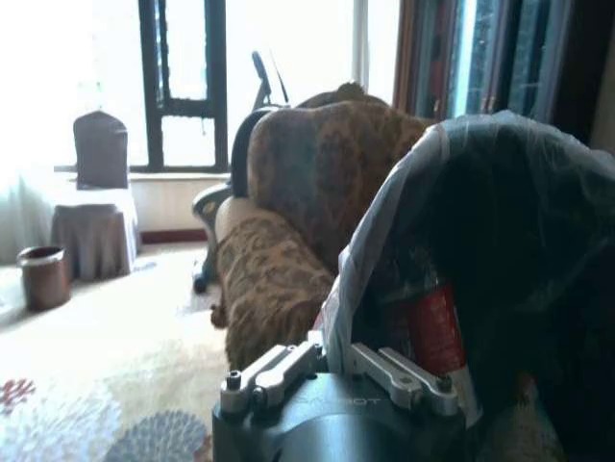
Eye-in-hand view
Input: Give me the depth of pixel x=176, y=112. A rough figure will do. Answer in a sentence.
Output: Pixel x=176, y=112 has a depth from the camera of 242 cm.
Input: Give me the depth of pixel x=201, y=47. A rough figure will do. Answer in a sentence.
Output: Pixel x=201, y=47 has a depth from the camera of 238 cm.
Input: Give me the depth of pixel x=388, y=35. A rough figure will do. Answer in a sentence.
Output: Pixel x=388, y=35 has a depth from the camera of 322 cm.
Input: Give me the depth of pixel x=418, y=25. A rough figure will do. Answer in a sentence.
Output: Pixel x=418, y=25 has a depth from the camera of 314 cm.
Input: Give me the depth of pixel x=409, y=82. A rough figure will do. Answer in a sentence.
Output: Pixel x=409, y=82 has a depth from the camera of 321 cm.
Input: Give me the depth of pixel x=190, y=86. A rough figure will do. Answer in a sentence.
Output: Pixel x=190, y=86 has a depth from the camera of 241 cm.
